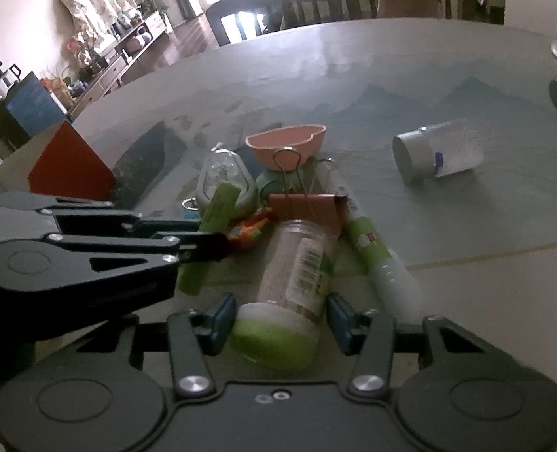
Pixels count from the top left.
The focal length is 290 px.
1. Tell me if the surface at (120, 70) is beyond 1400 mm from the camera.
Yep.
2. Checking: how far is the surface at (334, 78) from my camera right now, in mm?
327
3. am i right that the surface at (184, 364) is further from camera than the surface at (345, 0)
Nope.
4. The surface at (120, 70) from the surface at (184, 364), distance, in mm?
3443
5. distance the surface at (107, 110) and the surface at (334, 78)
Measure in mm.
453
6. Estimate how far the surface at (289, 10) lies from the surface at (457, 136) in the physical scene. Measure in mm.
876
